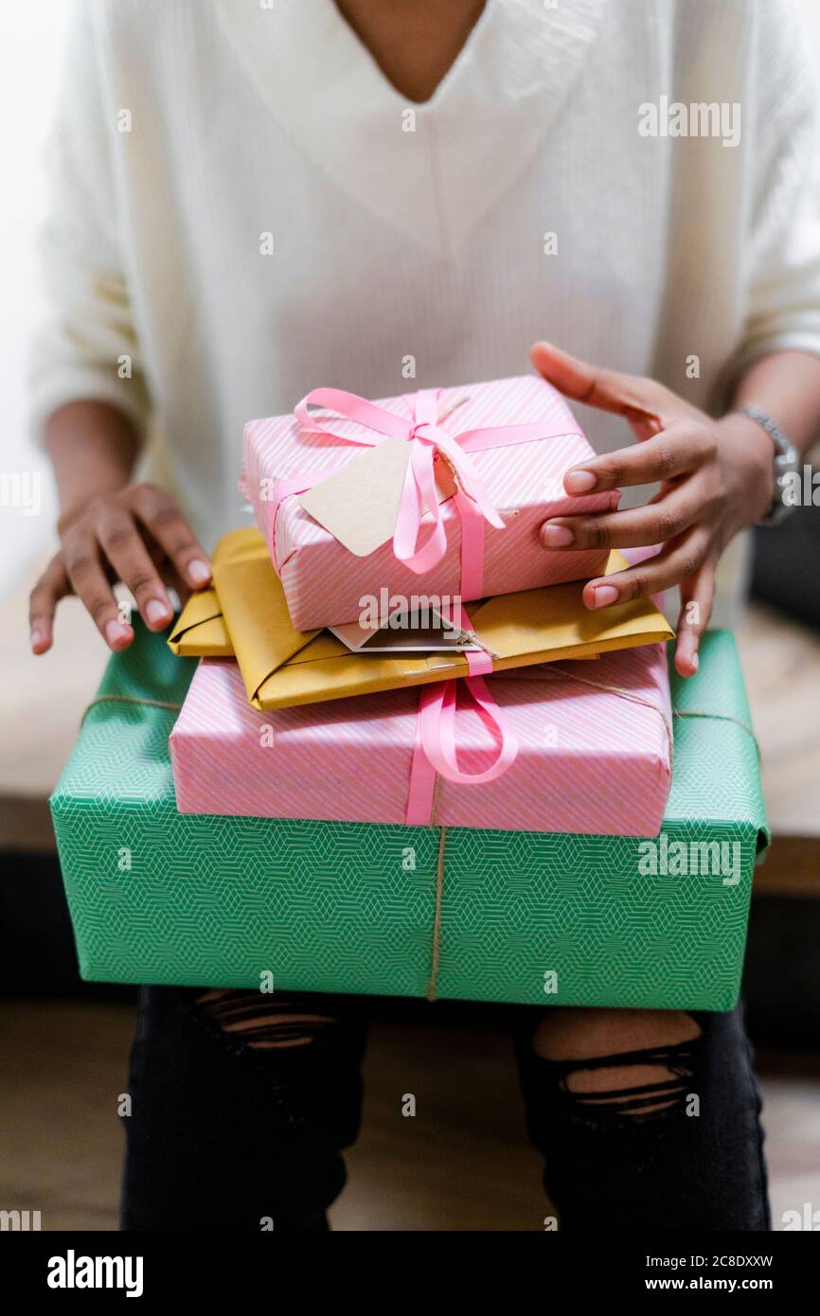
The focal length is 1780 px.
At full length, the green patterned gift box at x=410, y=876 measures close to 35.2 centimetres.
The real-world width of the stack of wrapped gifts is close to 33.6 centimetres.
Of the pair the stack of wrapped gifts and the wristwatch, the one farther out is the wristwatch.
